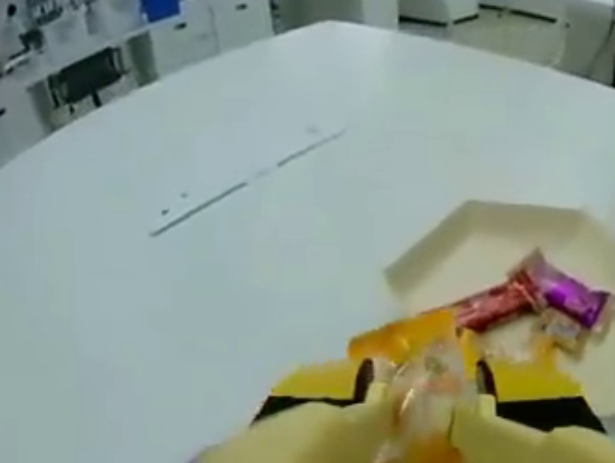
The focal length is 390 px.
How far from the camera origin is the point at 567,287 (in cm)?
24.1

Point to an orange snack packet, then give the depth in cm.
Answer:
(420, 408), 11.3 cm

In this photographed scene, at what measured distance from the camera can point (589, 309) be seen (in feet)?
0.74

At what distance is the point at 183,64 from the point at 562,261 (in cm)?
227.0

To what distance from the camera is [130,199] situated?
491 millimetres

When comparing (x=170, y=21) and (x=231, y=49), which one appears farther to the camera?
(x=231, y=49)

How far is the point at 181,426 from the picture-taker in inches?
10.01

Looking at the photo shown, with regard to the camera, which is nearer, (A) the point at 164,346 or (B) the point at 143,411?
(B) the point at 143,411

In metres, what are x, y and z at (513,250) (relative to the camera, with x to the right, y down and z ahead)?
(0.176, 0.019, 0.305)

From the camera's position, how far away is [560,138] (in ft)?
1.39

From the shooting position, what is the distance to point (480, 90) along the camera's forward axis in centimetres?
56.4

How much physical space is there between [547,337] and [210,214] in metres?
0.35

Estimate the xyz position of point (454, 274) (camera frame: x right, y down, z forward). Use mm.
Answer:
(117, 36, 300)

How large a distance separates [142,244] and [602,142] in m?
0.59

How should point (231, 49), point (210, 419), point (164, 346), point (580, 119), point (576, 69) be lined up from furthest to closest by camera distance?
point (231, 49) → point (576, 69) → point (580, 119) → point (164, 346) → point (210, 419)

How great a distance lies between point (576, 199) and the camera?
33.6 cm

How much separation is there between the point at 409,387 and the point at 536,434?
0.06 m

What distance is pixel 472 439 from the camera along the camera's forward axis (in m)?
0.08
